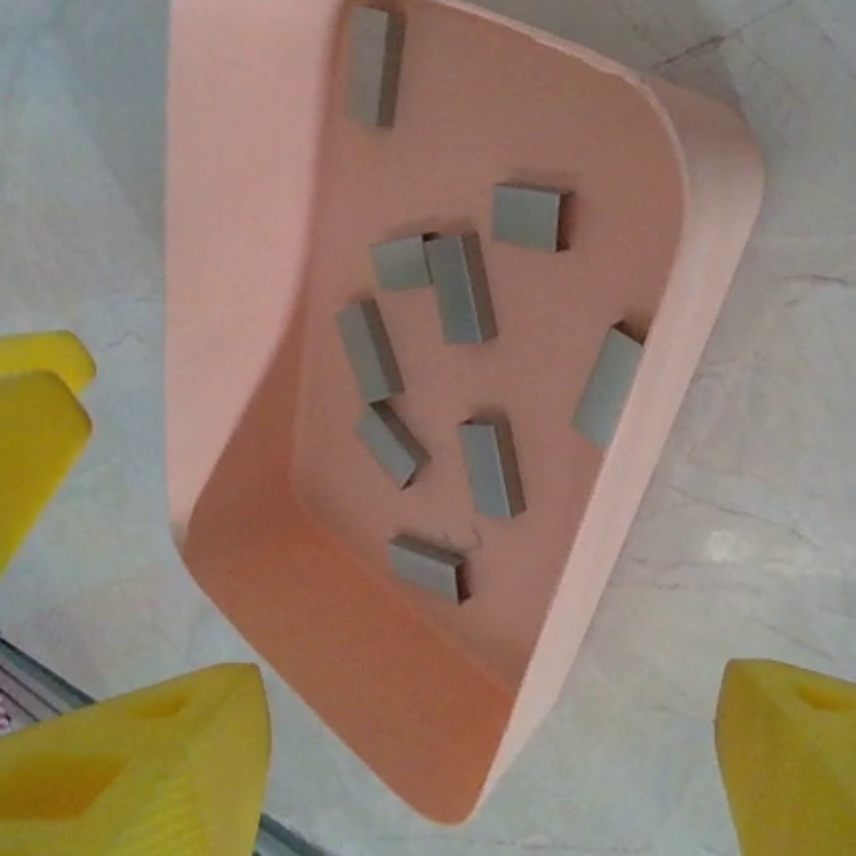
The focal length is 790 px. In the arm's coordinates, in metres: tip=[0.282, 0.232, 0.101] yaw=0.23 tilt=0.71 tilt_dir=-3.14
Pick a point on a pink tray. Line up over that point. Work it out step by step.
Pink tray: pixel (287, 190)
Where the gripper would land: (773, 473)
Gap right in the image ≈ -0.138 m
Gap up in the image ≈ 0.053 m
Image right, in the arm's axes = (cos(yaw), sin(yaw)) = (cos(0.23), sin(0.23)) = (0.974, 0.228)
Image up, in the arm's axes = (-sin(yaw), cos(yaw)) = (-0.228, 0.974)
Move = gap right × image right + gap up × image up = -0.138 × (0.974, 0.228) + 0.053 × (-0.228, 0.974) = (-0.146, 0.020) m
Target = tip + move = (0.282, 0.232) + (-0.146, 0.020) = (0.136, 0.252) m
Distance to move = √((-0.146)² + 0.020²) = 0.147 m
Already lined up (within 0.02 m)? 0.147 ≥ 0.02, so no
